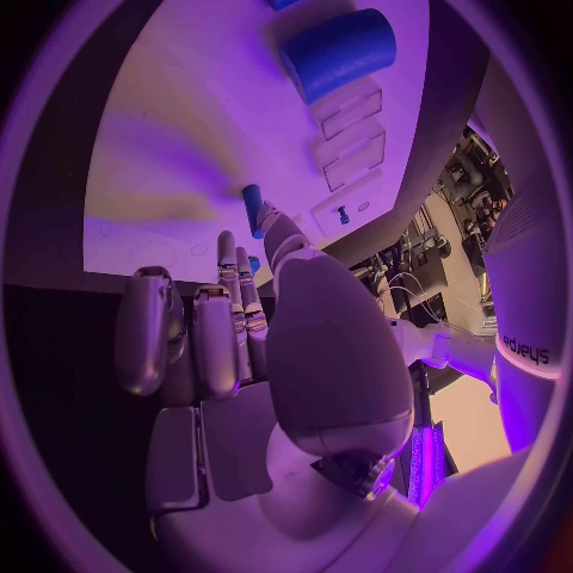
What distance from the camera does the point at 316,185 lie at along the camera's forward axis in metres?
0.173

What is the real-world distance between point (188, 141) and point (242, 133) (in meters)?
0.039

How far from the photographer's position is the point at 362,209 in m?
0.243

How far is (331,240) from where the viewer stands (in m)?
0.334

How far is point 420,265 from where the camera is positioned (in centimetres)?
116.8

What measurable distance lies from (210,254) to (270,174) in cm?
13.2

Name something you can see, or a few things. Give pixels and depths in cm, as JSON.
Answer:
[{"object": "peg", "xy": [252, 209], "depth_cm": 12.5}]

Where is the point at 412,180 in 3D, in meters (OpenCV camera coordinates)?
(0.242, -0.157, 0.217)

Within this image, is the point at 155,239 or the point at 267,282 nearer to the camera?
the point at 155,239

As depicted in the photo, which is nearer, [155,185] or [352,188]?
[155,185]

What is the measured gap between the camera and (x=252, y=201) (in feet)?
0.419

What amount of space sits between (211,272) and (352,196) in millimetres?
248

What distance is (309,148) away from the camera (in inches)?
4.91

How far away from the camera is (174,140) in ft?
0.250

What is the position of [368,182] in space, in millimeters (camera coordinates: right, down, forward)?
(114, -111, 179)

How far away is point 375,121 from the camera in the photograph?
9.4 centimetres

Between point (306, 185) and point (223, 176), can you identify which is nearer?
point (223, 176)
